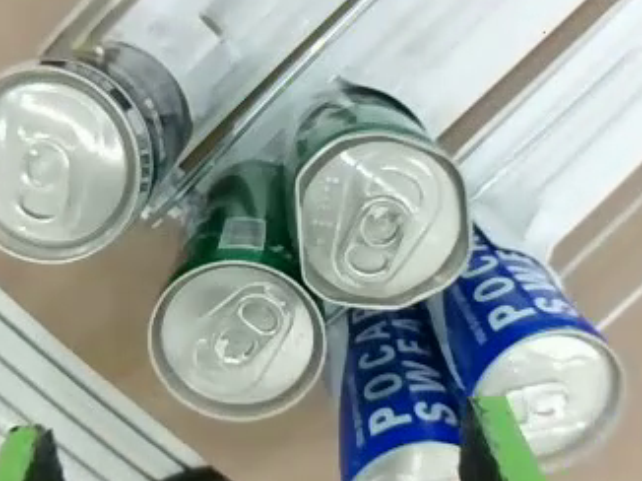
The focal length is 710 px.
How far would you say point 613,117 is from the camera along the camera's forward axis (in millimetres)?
320

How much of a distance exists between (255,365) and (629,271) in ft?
0.774

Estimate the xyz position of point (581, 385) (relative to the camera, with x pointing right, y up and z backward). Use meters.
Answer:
(0.082, -0.045, -0.212)

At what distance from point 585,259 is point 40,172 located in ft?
0.894

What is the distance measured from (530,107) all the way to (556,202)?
4.8 centimetres

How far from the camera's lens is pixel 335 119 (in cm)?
21.4

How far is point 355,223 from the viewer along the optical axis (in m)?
0.189

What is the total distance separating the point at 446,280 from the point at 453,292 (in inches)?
2.40

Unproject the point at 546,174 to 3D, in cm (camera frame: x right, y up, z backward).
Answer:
(10.7, 3.1, -32.6)

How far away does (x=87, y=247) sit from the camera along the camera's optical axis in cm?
18.4

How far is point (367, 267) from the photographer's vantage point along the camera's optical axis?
19.3cm

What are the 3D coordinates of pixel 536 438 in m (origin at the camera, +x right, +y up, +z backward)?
(0.069, -0.063, -0.216)

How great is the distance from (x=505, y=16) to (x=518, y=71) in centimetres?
2.6

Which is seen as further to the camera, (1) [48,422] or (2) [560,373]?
(1) [48,422]

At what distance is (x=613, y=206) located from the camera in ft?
1.118

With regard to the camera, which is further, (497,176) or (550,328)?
(497,176)

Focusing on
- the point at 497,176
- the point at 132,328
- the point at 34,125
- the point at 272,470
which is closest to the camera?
the point at 34,125

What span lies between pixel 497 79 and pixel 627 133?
0.236ft

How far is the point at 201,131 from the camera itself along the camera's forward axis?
312 millimetres

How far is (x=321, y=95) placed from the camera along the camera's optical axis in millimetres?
291

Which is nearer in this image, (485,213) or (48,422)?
(485,213)

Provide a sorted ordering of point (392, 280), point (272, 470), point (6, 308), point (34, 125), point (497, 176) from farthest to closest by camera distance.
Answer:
1. point (6, 308)
2. point (272, 470)
3. point (497, 176)
4. point (392, 280)
5. point (34, 125)

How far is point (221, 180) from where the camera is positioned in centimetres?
29.4
